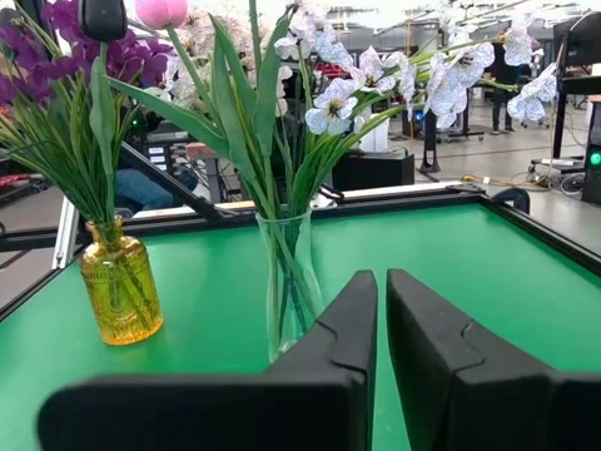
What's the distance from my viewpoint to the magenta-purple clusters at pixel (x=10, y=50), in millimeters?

366 millimeters

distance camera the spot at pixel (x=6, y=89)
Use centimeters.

37.0 centimeters

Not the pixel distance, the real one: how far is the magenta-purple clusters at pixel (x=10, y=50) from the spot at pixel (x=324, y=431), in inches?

17.6 inches

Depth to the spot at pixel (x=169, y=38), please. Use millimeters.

290 millimeters

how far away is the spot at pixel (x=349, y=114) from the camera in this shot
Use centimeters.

26.4 centimeters

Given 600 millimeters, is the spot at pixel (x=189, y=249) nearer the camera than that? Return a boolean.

False

